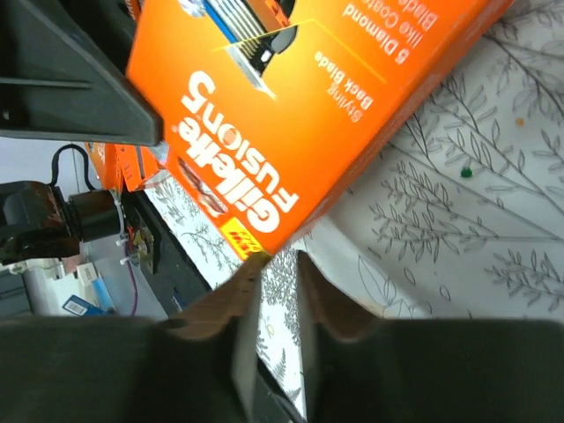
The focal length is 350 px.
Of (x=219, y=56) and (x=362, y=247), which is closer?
(x=219, y=56)

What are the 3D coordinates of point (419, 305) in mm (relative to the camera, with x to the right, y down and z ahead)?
(58, 38, 146)

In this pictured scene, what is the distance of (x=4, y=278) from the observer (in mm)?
2322

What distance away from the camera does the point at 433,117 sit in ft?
0.402

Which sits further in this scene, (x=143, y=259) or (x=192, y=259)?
(x=143, y=259)

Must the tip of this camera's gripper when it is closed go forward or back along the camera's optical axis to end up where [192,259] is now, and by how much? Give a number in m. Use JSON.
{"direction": "forward", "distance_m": 0.178}

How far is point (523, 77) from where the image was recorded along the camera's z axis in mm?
100

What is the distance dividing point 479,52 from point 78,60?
15.1 centimetres

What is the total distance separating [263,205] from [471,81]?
8.1 cm

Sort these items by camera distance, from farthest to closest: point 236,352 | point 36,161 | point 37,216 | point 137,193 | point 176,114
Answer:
point 36,161, point 137,193, point 37,216, point 176,114, point 236,352

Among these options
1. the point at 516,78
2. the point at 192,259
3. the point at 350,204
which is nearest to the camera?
the point at 516,78

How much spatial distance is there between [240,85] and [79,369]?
10.6 centimetres

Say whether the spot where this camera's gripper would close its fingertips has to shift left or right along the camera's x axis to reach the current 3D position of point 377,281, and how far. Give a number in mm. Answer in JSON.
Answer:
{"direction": "right", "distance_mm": 46}

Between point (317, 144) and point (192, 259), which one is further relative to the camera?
point (192, 259)

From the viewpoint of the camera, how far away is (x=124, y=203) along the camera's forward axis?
1.432 feet

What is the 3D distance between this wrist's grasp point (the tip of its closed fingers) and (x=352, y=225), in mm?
40

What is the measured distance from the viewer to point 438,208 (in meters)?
0.129

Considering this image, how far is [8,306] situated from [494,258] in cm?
287.4

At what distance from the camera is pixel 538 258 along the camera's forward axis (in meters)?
0.108

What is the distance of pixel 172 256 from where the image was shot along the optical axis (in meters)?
0.384

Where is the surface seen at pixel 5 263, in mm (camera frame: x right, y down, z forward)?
(-294, 51, 364)

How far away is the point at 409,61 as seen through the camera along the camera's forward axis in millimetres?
88

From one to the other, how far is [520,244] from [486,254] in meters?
0.011

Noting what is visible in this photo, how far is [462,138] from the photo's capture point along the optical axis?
11.7 centimetres

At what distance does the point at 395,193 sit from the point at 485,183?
0.035 m

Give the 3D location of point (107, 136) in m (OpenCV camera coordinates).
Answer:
(-0.077, -0.035, 0.150)

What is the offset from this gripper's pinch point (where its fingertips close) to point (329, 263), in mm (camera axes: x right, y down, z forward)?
(26, 6, 34)
